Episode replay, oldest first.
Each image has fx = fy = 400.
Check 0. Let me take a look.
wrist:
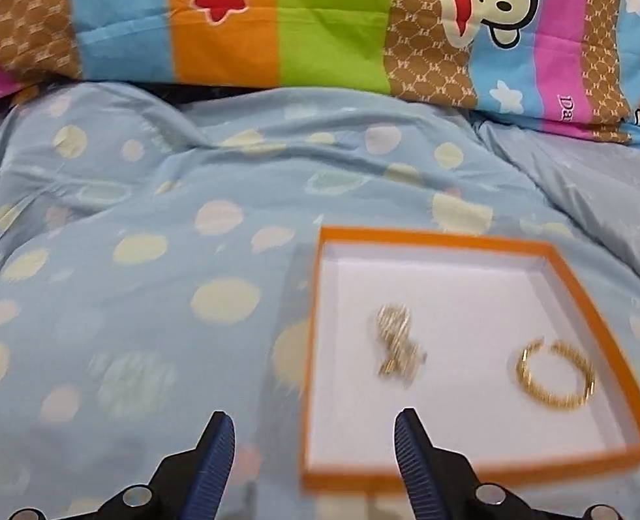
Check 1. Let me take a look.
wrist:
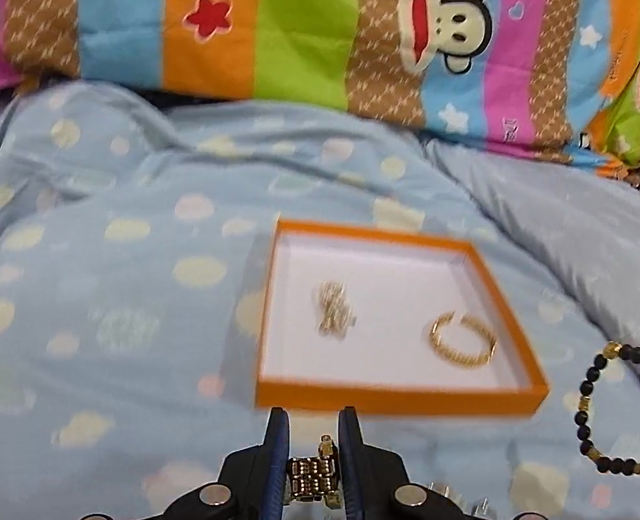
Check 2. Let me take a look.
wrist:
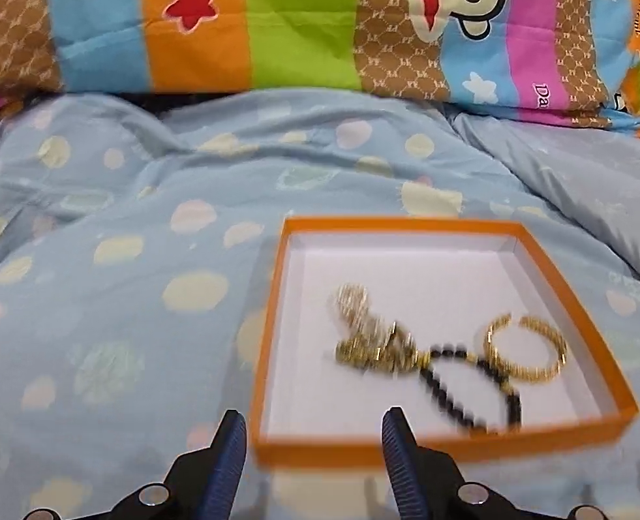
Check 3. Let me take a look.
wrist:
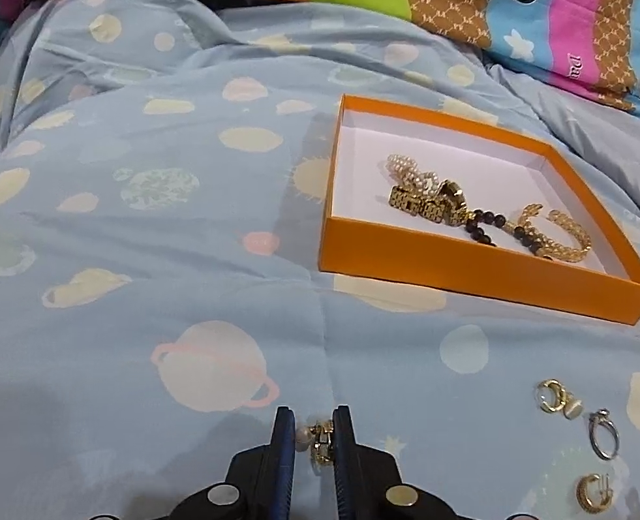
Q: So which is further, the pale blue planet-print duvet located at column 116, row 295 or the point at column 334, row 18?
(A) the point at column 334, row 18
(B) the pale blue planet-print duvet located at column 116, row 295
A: (A) the point at column 334, row 18
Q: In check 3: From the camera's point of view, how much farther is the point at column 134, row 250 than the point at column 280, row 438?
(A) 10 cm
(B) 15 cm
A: (A) 10 cm
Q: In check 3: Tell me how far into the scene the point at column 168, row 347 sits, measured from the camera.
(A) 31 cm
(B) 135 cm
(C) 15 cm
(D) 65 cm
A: (C) 15 cm
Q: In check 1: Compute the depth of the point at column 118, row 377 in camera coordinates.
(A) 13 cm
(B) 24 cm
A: (B) 24 cm
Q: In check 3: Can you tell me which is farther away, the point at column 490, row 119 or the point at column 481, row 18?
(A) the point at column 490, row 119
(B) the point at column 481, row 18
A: (B) the point at column 481, row 18
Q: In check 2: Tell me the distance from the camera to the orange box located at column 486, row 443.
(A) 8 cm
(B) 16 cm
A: (B) 16 cm
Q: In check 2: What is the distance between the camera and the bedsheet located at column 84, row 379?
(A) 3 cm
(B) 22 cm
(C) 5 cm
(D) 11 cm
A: (B) 22 cm
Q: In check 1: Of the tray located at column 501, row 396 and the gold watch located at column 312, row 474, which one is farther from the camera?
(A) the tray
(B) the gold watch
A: (A) the tray
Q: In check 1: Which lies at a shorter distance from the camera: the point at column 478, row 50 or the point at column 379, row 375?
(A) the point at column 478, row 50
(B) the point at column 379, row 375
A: (B) the point at column 379, row 375
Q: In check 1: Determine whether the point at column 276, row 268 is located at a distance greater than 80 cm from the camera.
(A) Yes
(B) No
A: (B) No
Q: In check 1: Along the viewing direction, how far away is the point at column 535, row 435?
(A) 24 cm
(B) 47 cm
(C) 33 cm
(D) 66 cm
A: (A) 24 cm
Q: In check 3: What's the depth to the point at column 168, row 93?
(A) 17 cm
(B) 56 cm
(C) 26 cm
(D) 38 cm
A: (D) 38 cm
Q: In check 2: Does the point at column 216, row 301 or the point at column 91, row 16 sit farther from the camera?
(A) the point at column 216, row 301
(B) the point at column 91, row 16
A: (B) the point at column 91, row 16
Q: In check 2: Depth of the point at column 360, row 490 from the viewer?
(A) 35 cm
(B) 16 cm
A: (B) 16 cm
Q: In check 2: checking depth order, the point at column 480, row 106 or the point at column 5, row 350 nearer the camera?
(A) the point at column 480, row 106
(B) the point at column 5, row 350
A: (B) the point at column 5, row 350
